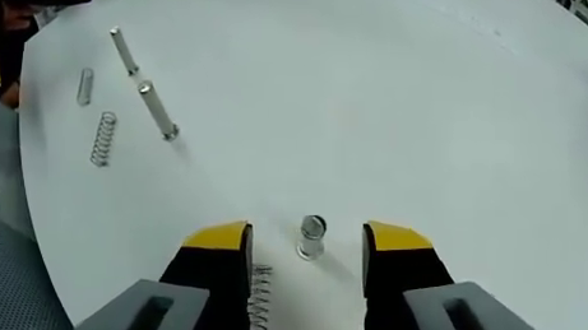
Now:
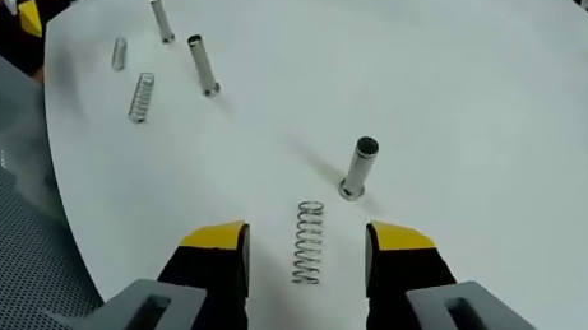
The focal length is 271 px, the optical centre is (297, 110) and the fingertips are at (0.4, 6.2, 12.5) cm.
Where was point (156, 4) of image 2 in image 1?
[117, 38]
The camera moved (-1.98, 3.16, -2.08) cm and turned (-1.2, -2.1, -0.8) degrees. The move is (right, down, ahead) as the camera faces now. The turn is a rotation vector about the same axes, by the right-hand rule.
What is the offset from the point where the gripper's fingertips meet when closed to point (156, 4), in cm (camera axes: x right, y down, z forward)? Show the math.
In image 1: (117, 38)
Lens distortion: too large to triangulate
Depth by eye ≈ 24.8 cm
Right of the camera ≈ -15.2 cm
Down from the camera ≈ -11.4 cm
Offset = (right, down, depth) − fingertips = (-15.2, -11.4, 24.8) − (0.4, 6.2, 12.5) = (-15.6, -17.6, 12.3) cm
Between the fingers? no
